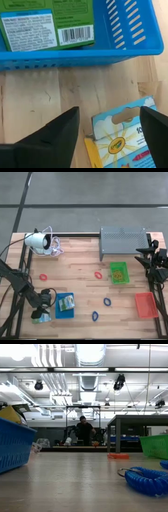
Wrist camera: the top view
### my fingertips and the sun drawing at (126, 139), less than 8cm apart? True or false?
true

